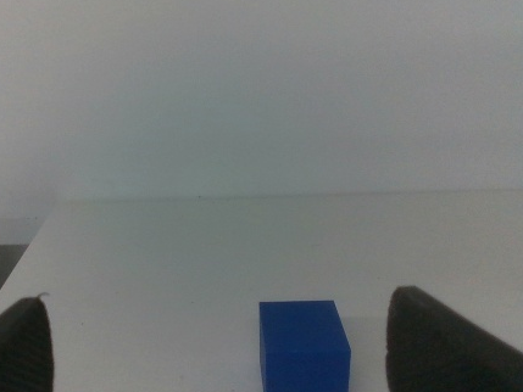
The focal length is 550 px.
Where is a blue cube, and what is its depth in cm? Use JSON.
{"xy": [305, 347], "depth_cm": 31.8}
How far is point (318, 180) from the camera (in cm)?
63.3
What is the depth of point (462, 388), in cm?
8.8
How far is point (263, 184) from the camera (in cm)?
63.7
